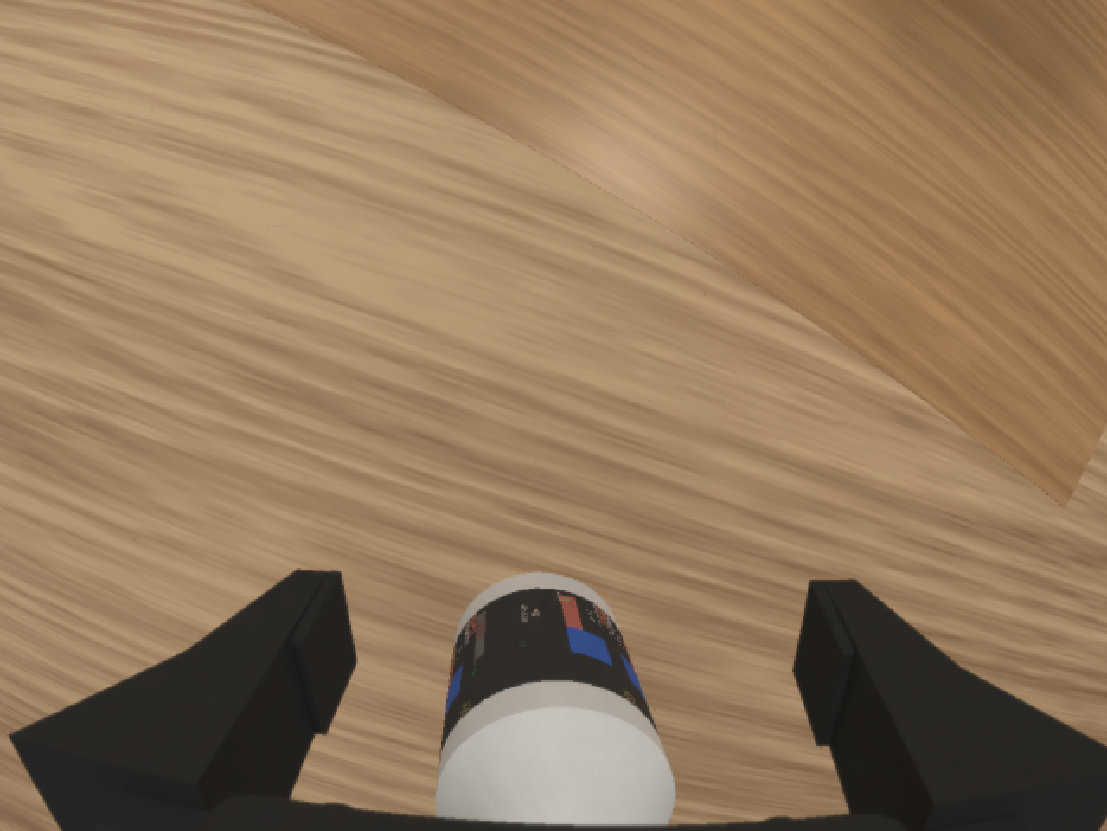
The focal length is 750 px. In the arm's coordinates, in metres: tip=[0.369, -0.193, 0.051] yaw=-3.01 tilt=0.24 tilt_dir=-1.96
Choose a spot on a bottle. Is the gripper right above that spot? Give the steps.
Bottle: pixel (549, 714)
Where the gripper would land: (532, 440)
Error right in the picture ≈ 0.000 m
Error up in the picture ≈ -0.047 m
Picture right, in the arm's axes = (cos(yaw), sin(yaw)) = (cos(-3.01), sin(-3.01)) = (-0.991, -0.131)
Picture up, in the arm's axes = (-sin(yaw), cos(yaw)) = (0.131, -0.991)
Move = error right · picture right + error up · picture up = 0.000 · (-0.991, -0.131) + (-0.047) · (0.131, -0.991) = (-0.006, 0.047) m
New position = tip + move = (0.369, -0.193) + (-0.006, 0.047) = (0.363, -0.146) m
Distance to move = √((-0.006)² + 0.047²) = 0.047 m
Lined up (within 0.02 m)? 0.047 ≥ 0.02, so no
